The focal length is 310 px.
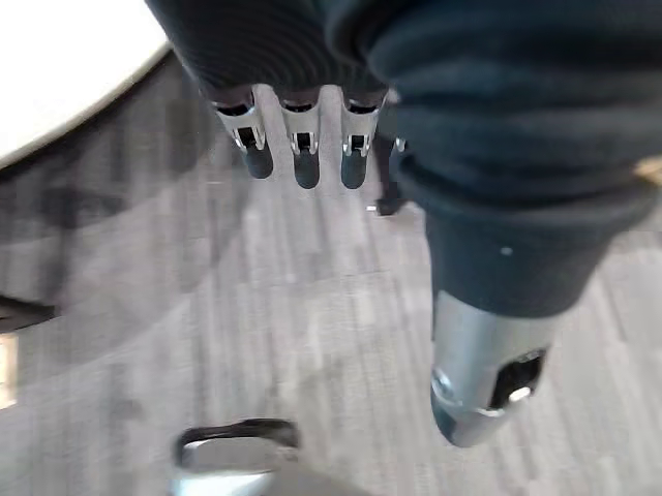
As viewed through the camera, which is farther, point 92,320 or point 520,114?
point 92,320

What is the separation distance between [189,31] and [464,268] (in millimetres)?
78

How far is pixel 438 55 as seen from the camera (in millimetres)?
48

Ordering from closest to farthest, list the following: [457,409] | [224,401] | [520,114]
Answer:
[520,114] < [457,409] < [224,401]

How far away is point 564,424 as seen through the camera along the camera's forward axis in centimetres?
14.8

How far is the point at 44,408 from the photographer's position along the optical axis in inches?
5.03

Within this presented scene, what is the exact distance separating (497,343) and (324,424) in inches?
3.54

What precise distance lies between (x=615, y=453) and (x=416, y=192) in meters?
0.174

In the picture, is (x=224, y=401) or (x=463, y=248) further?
(x=224, y=401)

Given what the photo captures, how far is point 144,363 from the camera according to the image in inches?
5.34

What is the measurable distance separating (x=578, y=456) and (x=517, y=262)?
14.5 cm

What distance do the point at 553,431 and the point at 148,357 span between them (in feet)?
0.614

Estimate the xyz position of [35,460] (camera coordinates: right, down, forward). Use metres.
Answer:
(-0.122, 0.082, 0.123)

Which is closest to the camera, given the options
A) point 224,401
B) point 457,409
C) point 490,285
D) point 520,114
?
point 520,114

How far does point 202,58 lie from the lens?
0.247ft

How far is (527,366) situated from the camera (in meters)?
0.093

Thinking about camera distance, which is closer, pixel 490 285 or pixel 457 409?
pixel 490 285

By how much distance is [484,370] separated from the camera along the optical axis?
0.083 metres

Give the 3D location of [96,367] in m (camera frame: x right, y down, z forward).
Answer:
(-0.103, 0.047, 0.133)

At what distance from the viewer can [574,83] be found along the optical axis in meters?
0.044

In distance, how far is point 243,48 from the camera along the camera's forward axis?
6.9 centimetres

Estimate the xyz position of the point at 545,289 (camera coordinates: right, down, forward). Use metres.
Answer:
(0.047, 0.008, 0.073)

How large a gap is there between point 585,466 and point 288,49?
204 millimetres
